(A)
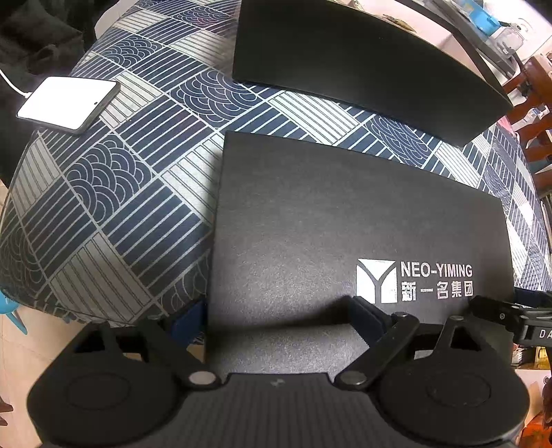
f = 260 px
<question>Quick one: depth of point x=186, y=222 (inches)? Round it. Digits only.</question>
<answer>7</answer>
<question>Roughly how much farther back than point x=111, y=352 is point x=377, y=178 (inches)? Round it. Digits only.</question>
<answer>5</answer>
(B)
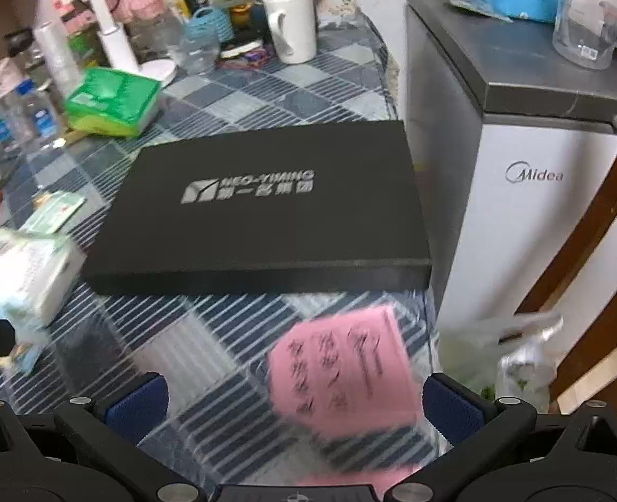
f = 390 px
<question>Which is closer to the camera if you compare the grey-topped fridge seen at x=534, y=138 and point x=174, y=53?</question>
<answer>grey-topped fridge seen at x=534, y=138</answer>
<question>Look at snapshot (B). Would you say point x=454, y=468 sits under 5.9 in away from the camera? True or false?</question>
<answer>true</answer>
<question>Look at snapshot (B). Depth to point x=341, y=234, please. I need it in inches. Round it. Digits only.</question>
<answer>13</answer>
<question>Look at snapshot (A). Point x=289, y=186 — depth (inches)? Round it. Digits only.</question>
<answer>6</answer>
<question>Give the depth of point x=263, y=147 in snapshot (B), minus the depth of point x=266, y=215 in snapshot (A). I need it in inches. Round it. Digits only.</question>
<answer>11</answer>
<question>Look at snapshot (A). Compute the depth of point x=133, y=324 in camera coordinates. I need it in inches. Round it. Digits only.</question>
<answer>6</answer>
